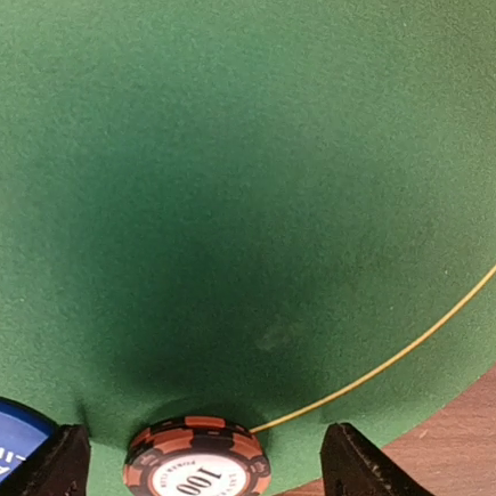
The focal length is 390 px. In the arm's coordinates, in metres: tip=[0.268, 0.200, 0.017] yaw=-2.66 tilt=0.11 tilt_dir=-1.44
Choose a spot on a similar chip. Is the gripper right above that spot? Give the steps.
Similar chip: pixel (192, 466)
Where the gripper would land: (205, 449)
Error right in the image ~ -0.004 m
Error up in the image ~ -0.003 m
Image right, in the arm's axes = (cos(yaw), sin(yaw)) = (cos(-2.66), sin(-2.66)) = (-0.886, -0.463)
Image up, in the arm's axes = (-sin(yaw), cos(yaw)) = (0.463, -0.886)
Move = error right * image right + error up * image up = -0.004 * (-0.886, -0.463) + (-0.003) * (0.463, -0.886) = (0.002, 0.005) m
Goal = tip + move = (0.268, 0.200) + (0.002, 0.005) = (0.270, 0.205) m
Distance to move = sqrt(0.002**2 + 0.005**2) = 0.005 m
Lined up (within 0.02 m)? 0.005 < 0.02, so yes
